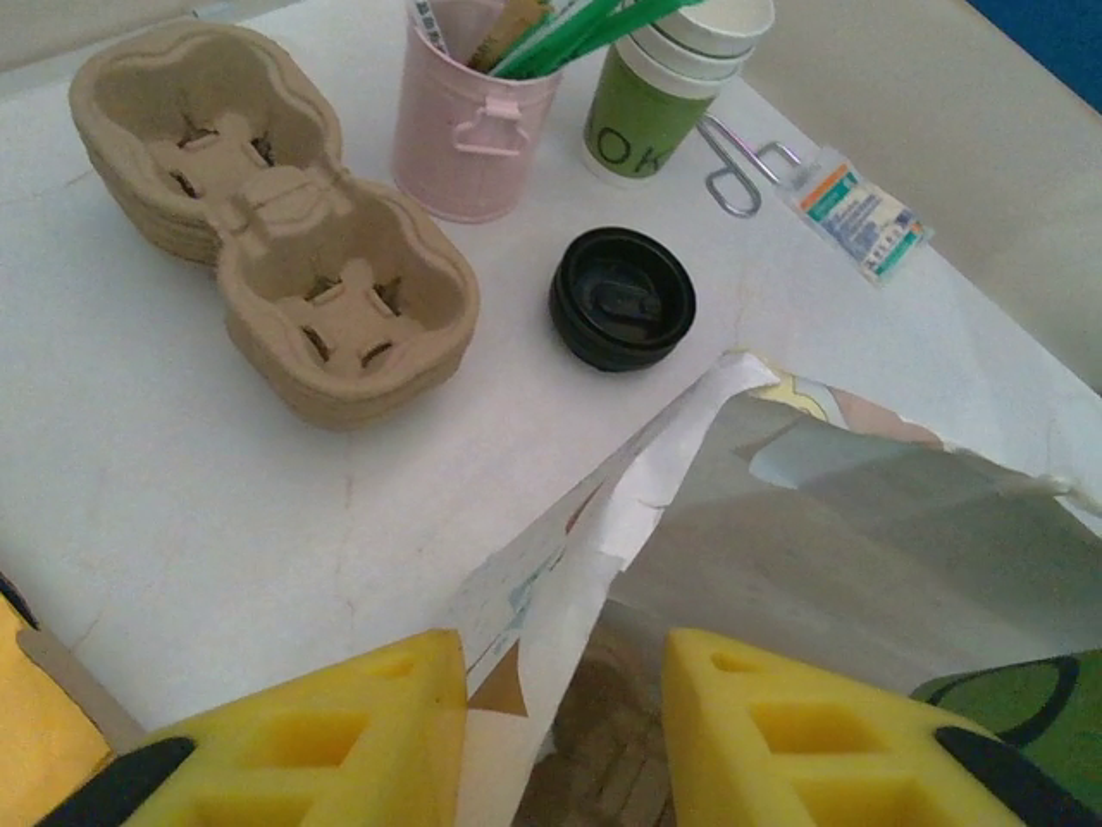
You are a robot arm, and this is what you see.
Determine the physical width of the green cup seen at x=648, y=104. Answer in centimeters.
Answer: 6.7
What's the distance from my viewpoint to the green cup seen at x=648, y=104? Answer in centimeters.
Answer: 43.4
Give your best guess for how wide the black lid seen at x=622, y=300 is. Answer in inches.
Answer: 3.5
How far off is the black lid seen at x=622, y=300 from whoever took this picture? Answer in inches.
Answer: 16.9
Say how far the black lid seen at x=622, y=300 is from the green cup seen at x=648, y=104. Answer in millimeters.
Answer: 129
